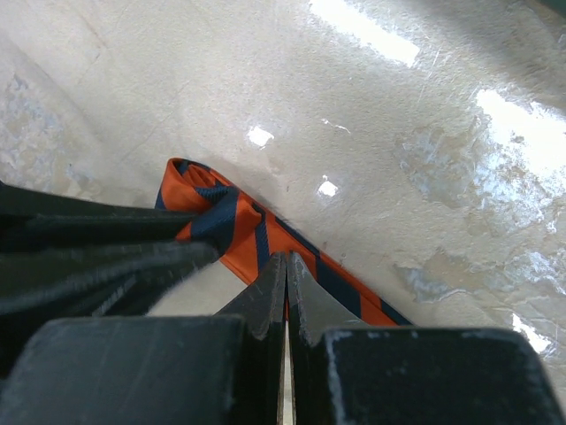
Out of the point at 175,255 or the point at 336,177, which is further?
the point at 336,177

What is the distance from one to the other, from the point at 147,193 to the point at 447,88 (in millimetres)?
167

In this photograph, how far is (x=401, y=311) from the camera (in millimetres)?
156

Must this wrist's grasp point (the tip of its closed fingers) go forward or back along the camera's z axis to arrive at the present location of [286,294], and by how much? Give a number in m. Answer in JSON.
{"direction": "back", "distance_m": 0.047}

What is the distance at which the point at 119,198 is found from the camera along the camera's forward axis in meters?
0.218

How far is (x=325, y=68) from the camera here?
152 millimetres

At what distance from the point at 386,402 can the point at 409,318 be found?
137 millimetres

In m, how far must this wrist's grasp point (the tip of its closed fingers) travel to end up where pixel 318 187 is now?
0.038

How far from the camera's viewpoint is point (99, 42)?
203 mm

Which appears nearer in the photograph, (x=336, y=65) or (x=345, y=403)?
(x=345, y=403)

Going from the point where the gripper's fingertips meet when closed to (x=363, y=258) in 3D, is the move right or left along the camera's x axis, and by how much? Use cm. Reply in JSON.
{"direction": "right", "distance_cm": 3.5}

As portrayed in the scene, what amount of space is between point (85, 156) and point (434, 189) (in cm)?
21.1

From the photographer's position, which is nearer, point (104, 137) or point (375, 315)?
point (375, 315)

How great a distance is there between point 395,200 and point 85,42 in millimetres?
204

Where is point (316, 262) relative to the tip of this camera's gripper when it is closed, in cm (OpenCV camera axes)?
(1.4, 0.3, 1.4)

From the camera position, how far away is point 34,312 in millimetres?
109

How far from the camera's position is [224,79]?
173mm

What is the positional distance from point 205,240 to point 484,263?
11.6 cm

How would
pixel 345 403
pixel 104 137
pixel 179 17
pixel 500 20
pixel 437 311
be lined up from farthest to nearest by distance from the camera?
pixel 104 137
pixel 179 17
pixel 437 311
pixel 500 20
pixel 345 403

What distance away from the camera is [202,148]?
0.186 meters

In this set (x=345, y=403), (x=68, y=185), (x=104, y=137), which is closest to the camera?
(x=345, y=403)

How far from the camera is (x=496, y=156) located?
0.430ft

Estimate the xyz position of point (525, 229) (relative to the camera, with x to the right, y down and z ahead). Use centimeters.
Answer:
(9.0, 0.4, 13.1)

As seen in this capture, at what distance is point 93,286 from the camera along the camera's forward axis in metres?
0.115

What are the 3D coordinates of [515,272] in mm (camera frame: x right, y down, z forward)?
(88, 21, 135)

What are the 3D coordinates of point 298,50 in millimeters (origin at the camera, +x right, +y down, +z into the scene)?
(4, -75, 155)

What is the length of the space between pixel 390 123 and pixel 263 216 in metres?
0.072
